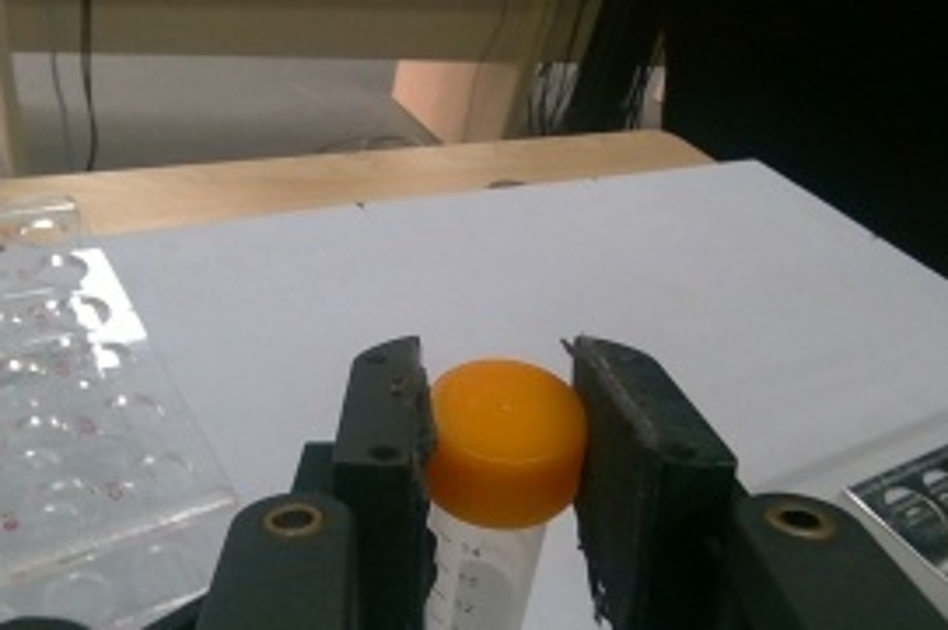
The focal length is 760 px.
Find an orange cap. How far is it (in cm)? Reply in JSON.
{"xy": [508, 414], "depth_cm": 9.5}
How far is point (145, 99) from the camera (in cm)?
202.5
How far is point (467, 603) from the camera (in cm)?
10.3
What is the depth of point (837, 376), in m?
0.430
